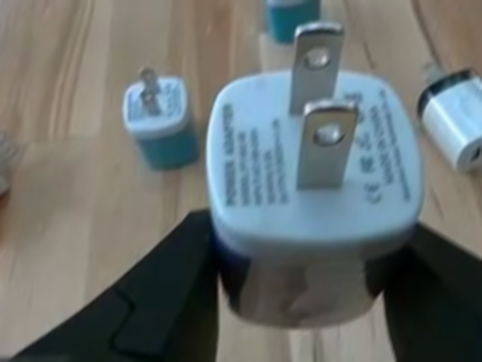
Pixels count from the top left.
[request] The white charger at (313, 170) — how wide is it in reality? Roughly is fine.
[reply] Around 28 mm
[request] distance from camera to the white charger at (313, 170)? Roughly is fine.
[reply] Around 75 mm
